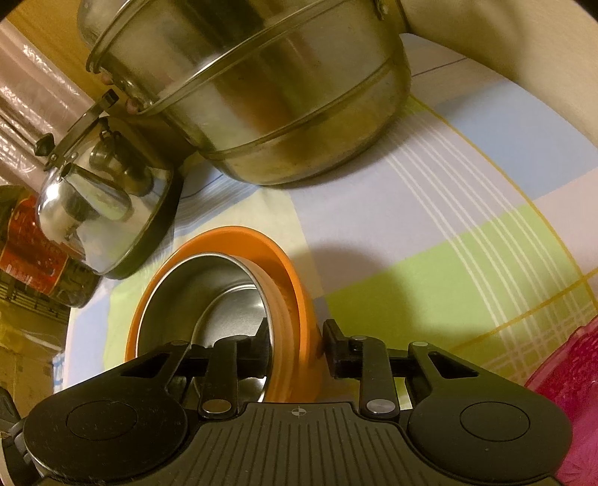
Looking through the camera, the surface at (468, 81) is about 22.7 centimetres away.
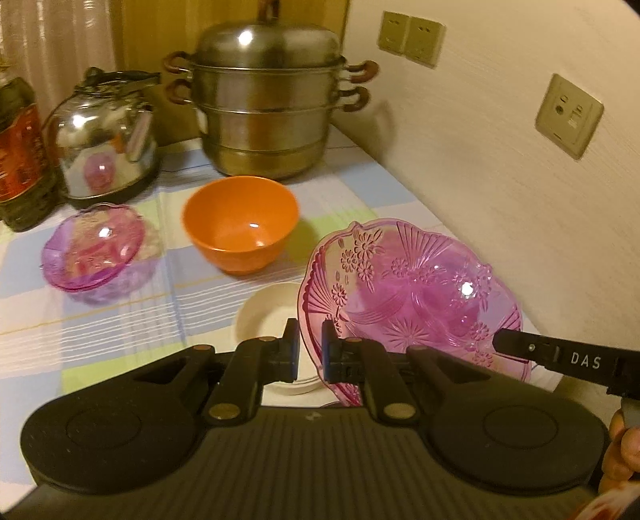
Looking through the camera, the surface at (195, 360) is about 8.3 centimetres away.
